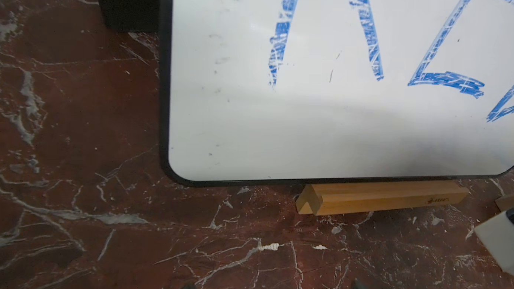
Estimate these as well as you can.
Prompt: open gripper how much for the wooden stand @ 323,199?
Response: 1.0 in

